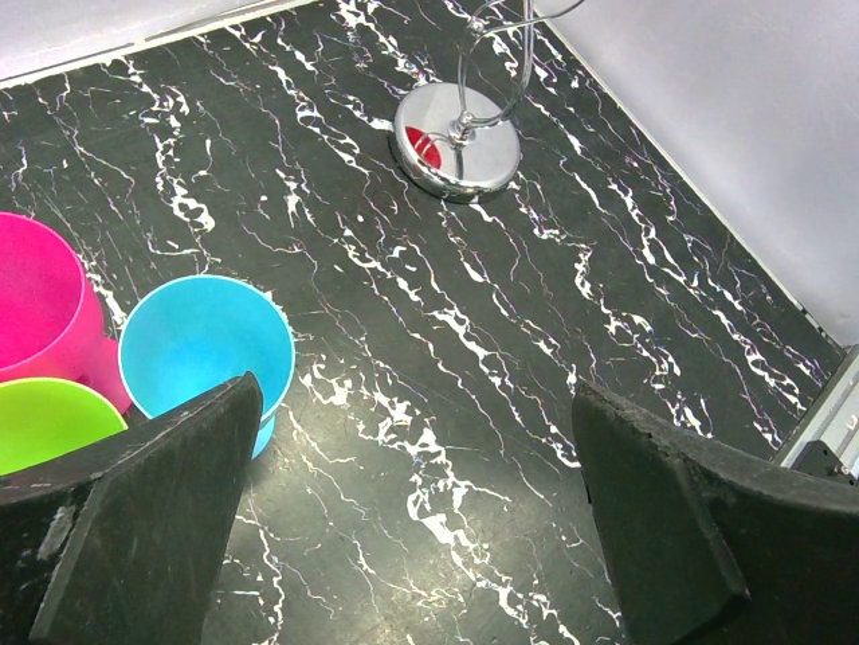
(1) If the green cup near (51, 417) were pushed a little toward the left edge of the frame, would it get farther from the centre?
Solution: yes
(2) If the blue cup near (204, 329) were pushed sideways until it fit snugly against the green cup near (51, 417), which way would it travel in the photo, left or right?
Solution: left
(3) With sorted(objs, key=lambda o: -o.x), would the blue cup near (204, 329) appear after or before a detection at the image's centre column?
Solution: after
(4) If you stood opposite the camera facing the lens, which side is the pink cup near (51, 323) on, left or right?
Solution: right
